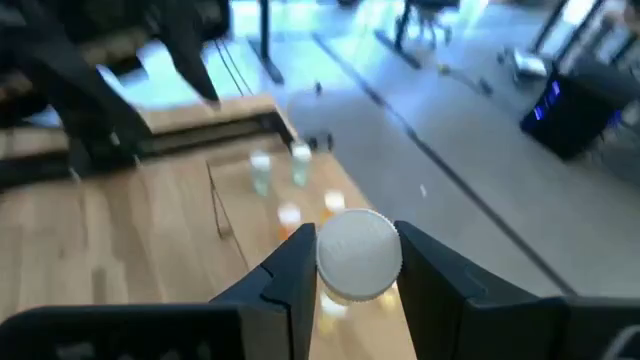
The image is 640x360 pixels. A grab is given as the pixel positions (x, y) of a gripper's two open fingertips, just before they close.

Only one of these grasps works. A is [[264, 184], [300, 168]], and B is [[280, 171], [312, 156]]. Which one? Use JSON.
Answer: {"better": "B", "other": "finger_hits_object"}

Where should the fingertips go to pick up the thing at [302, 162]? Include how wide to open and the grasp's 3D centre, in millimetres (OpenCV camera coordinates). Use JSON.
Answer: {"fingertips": [[285, 161], [314, 168]], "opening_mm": 43, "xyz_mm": [-38, -23, 475]}

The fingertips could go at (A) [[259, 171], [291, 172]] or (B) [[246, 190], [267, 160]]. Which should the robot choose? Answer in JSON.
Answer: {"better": "B", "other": "finger_hits_object"}

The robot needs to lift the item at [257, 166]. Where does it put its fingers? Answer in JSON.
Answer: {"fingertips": [[243, 175], [276, 175]]}

